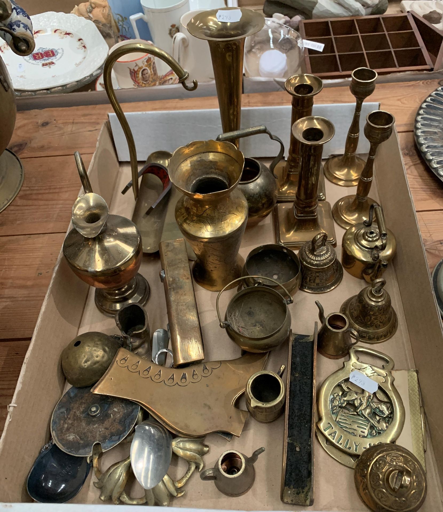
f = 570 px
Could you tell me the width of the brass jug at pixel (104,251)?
roughly 79 mm
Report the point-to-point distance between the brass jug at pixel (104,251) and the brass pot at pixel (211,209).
roughly 118 mm
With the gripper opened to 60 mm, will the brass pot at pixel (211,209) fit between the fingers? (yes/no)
No
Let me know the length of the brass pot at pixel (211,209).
Around 157 mm long.
